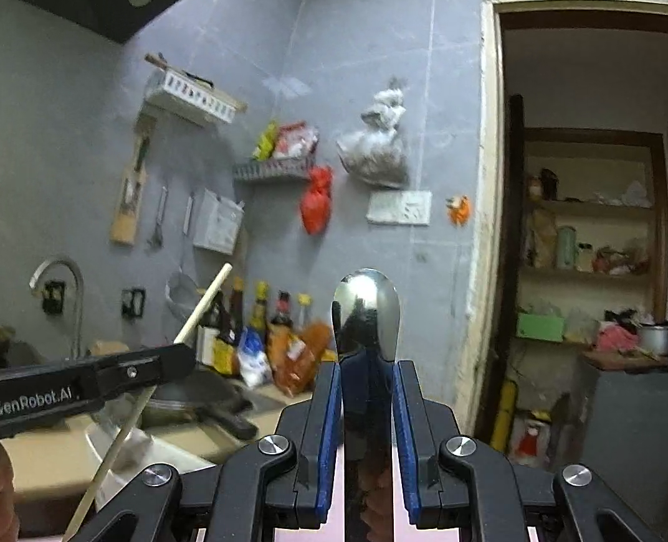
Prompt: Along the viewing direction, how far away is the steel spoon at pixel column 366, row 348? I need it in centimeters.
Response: Maybe 11.5 centimeters.

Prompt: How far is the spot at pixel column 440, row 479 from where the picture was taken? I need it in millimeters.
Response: The camera is 72 millimeters from the spot at pixel column 440, row 479.

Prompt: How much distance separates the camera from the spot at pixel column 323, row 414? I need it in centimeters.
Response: Approximately 9.3 centimeters.

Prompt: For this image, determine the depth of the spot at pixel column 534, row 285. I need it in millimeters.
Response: The camera is 1936 millimeters from the spot at pixel column 534, row 285.

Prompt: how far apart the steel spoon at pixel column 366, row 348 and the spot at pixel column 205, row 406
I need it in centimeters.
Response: My estimate is 61.9 centimeters.

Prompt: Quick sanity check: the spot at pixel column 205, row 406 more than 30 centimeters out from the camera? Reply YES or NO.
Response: YES

